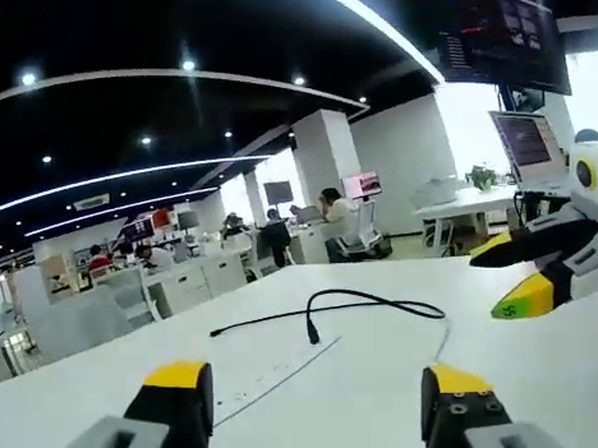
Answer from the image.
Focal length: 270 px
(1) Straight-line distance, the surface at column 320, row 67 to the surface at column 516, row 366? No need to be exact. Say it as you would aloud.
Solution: Three hundred seventy-seven centimetres.
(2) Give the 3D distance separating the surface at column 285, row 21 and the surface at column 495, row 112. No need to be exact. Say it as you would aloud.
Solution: Two hundred thirty-nine centimetres.
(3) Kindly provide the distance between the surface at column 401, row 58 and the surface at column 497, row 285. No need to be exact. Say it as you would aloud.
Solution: Three hundred ninety-one centimetres.
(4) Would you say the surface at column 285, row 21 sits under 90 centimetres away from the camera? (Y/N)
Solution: N.
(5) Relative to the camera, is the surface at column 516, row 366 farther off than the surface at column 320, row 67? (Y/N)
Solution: N.
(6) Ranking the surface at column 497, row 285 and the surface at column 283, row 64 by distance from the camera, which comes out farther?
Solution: The surface at column 283, row 64.
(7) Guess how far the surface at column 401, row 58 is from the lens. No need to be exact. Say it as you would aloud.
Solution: Three hundred seventeen centimetres.
